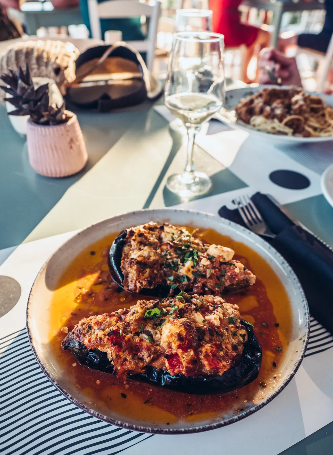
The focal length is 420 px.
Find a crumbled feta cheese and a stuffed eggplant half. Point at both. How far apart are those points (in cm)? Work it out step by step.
Crumbled feta cheese: at (220, 252), depth ≈ 40.5 cm
Stuffed eggplant half: at (172, 344), depth ≈ 33.3 cm
Difference across the image ≈ 8.3 cm
Depth difference = 40.5 - 33.3 = 7.2 cm
Straight-line distance = √(difference across the image² + depth difference²) = √(8.3² + 7.2²) = 11.0 cm
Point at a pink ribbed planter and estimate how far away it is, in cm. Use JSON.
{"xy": [56, 148], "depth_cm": 56.1}
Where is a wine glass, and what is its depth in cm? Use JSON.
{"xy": [194, 97], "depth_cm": 57.0}
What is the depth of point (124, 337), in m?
0.342
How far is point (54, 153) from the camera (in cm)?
56.9
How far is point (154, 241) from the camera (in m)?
0.418
